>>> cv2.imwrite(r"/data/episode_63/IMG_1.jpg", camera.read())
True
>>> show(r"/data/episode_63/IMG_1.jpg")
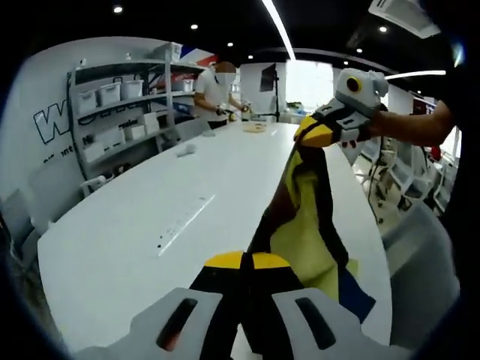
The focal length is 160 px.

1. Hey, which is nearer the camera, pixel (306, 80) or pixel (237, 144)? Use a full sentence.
Looking at pixel (306, 80) and pixel (237, 144), what sits nearer the lens is pixel (237, 144).
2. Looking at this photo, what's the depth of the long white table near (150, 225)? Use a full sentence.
The depth of the long white table near (150, 225) is 0.41 m.
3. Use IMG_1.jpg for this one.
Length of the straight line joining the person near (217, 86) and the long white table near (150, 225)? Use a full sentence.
Between the person near (217, 86) and the long white table near (150, 225), the distance is 1.46 m.
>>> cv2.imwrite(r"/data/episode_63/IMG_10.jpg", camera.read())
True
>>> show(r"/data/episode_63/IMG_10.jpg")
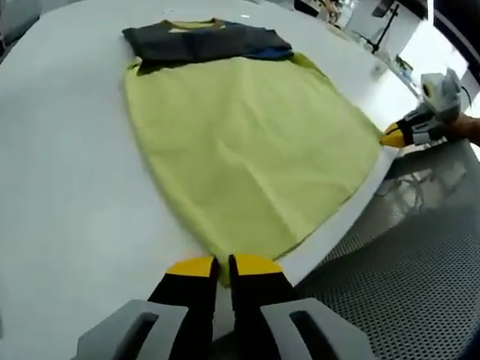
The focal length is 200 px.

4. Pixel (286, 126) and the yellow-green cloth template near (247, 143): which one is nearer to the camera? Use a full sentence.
In this photo, of pixel (286, 126) and the yellow-green cloth template near (247, 143), the one closer to the camera is the yellow-green cloth template near (247, 143).
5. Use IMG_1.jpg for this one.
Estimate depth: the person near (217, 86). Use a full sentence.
Judging by eye, the person near (217, 86) is 1.40 m from the camera.
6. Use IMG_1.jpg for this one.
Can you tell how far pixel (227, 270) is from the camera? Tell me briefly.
The depth of pixel (227, 270) is 0.08 m.
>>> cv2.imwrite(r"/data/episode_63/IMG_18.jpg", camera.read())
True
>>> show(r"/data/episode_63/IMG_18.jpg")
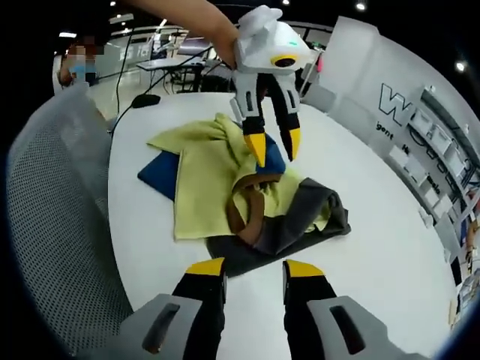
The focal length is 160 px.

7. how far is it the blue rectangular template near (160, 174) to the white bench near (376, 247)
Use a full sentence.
The estimated distance from the white bench near (376, 247) to the blue rectangular template near (160, 174) is 0.41 m.
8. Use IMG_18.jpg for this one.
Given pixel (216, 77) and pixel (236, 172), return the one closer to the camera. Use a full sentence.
Between pixel (216, 77) and pixel (236, 172), the one that comes first in depth is pixel (236, 172).
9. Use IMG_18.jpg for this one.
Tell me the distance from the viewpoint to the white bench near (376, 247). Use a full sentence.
The white bench near (376, 247) lies at roughly 0.22 m from the camera.
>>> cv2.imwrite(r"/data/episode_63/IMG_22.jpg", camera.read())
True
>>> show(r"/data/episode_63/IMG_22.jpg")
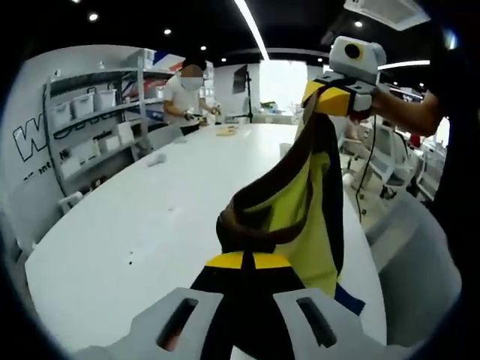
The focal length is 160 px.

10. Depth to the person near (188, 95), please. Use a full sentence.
The person near (188, 95) appears at a camera distance of 1.36 m.
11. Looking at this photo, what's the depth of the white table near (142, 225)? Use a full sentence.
From where the picture was taken, the white table near (142, 225) is about 0.40 m away.
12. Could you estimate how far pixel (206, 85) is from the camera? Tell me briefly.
The depth of pixel (206, 85) is 3.87 m.
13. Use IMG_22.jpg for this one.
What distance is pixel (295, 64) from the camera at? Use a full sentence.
Seen from the camera, pixel (295, 64) lies at a depth of 4.23 m.
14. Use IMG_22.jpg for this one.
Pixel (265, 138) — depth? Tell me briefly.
The distance from the camera to pixel (265, 138) is 1.20 m.
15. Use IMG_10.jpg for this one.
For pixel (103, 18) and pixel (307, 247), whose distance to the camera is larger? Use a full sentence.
From the camera's viewpoint, the farther of pixel (103, 18) and pixel (307, 247) is pixel (103, 18).
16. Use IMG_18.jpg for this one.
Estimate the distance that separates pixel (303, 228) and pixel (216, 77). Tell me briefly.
The 3D distance between pixel (303, 228) and pixel (216, 77) comes to 2.82 m.
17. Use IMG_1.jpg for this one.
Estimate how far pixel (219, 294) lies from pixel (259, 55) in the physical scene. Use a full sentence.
A string stretched from pixel (259, 55) to pixel (219, 294) would measure 6.11 m.
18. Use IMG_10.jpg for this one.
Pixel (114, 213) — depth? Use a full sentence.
The estimated depth of pixel (114, 213) from the camera is 0.12 m.
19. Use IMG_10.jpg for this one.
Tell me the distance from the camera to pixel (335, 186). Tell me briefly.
Pixel (335, 186) sits 0.19 m from the camera.
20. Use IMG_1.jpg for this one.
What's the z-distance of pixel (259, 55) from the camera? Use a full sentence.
Seen from the camera, pixel (259, 55) lies at a depth of 4.29 m.
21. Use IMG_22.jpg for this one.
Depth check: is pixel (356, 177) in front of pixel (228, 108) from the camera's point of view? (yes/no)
yes
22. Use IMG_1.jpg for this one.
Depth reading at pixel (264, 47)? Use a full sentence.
Judging by eye, pixel (264, 47) is 3.66 m from the camera.
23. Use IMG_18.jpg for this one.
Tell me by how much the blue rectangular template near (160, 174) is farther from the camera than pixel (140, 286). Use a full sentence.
Compared with pixel (140, 286), the blue rectangular template near (160, 174) is farther from the lens by 0.10 m.
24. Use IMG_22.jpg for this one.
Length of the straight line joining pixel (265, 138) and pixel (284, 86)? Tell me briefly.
Straight-line distance, pixel (265, 138) to pixel (284, 86): 4.59 m.
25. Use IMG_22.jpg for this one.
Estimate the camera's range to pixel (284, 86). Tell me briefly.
The z-distance from the camera to pixel (284, 86) is 4.59 m.
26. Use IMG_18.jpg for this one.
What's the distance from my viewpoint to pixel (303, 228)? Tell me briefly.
The range from the camera to pixel (303, 228) is 0.18 m.
